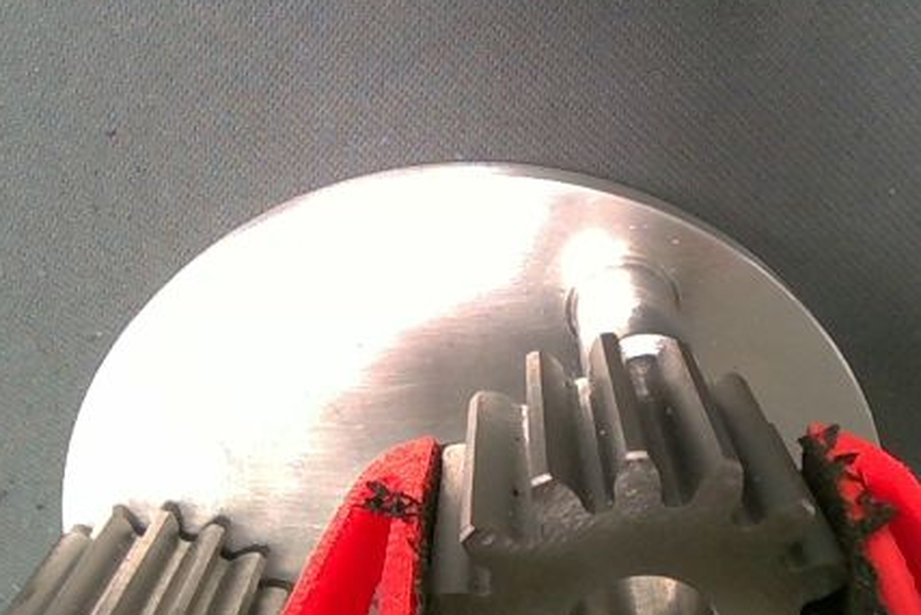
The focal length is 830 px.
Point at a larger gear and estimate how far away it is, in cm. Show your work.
Position in the image: (637, 551)
Edges: (434, 550), (837, 550)
Apparent size = 837 − 434 = 403 px
Actual size ≈ 3.9 cm
Distance = focal length × actual size ÷ apparent size = 830 × 3.9 ÷ 403 = 8.0 cm
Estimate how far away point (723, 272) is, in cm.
12.7
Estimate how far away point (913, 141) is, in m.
0.127
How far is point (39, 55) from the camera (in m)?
0.116
